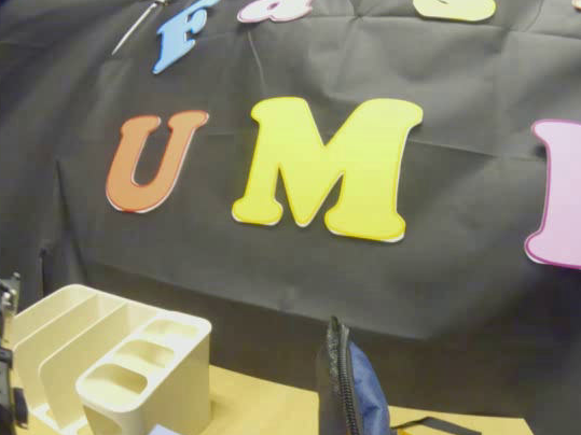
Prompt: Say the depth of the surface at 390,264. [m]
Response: 0.580 metres

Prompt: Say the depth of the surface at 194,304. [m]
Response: 0.723 metres

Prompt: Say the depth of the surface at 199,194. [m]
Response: 0.759 metres

